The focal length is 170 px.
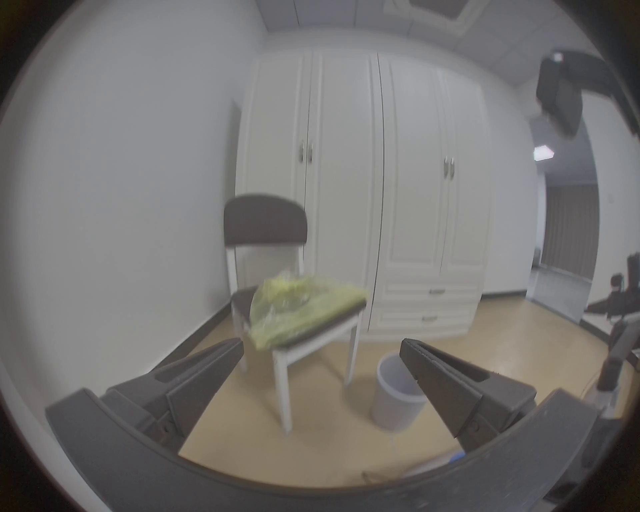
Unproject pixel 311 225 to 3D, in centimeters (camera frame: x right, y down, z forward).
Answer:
(-4.6, -15.8, 87.9)

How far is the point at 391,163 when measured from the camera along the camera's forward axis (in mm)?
788

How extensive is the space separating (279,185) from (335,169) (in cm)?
29.8

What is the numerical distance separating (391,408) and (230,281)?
0.714 m

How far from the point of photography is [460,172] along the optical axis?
0.763 meters

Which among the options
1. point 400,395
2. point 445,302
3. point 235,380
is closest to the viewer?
point 400,395

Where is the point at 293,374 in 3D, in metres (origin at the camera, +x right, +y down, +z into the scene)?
(-0.128, 0.563, 0.726)

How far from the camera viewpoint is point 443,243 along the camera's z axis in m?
0.853

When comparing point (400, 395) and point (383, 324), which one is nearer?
point (400, 395)

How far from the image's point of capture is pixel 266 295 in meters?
0.481

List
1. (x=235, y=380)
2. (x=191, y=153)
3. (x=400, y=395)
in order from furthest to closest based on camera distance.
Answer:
1. (x=191, y=153)
2. (x=235, y=380)
3. (x=400, y=395)

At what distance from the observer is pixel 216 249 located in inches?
41.74

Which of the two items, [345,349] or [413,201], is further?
[345,349]

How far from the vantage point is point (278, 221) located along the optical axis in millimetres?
715

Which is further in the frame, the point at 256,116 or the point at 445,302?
the point at 445,302

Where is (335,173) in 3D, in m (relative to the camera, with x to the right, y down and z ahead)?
(0.075, -0.421, 0.819)

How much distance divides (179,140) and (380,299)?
1.371 metres

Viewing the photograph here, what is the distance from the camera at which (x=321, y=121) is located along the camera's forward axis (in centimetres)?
76.4

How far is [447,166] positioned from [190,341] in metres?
1.737

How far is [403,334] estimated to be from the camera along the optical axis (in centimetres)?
97.2

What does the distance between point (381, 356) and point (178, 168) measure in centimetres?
146.6

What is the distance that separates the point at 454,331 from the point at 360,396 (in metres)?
0.835

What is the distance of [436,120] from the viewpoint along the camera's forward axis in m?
0.707
